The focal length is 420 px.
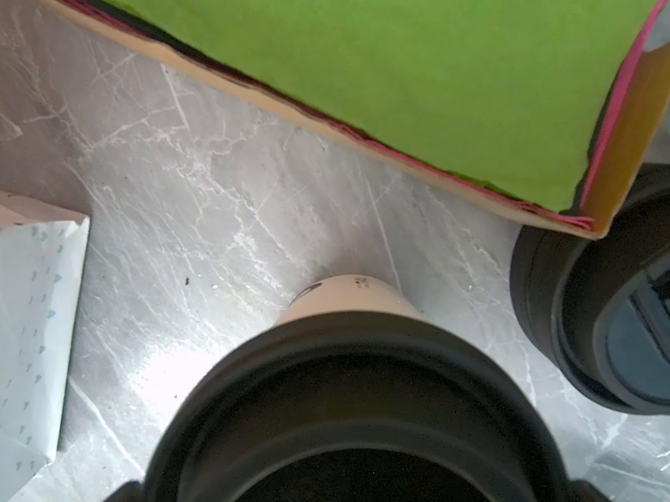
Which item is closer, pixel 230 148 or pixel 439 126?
pixel 439 126

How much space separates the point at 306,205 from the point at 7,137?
130 millimetres

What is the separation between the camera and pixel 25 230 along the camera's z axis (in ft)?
0.491

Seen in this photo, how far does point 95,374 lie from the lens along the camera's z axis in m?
0.200

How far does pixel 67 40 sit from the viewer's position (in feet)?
0.598

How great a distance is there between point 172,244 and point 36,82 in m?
0.083

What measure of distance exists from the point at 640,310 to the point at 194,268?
0.175 metres

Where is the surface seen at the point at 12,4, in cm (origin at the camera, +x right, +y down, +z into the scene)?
(-13.1, -9.3, 18.1)

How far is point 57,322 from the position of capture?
181 millimetres

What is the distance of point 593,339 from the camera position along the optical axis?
0.140m

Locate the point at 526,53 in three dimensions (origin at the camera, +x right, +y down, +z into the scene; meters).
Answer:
(0.064, -0.061, 0.138)

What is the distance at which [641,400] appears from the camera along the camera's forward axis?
145mm

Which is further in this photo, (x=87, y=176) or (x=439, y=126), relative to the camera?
(x=87, y=176)

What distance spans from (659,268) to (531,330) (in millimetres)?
62

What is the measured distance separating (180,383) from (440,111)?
0.159 meters

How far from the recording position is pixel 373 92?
135 millimetres

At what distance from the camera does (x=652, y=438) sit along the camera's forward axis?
0.647 feet

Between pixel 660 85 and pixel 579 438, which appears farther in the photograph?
pixel 579 438

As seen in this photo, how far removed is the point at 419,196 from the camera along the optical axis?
0.604 feet

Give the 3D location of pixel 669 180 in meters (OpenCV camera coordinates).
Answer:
(0.113, -0.022, 0.136)

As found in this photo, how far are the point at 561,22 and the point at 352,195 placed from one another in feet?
0.312
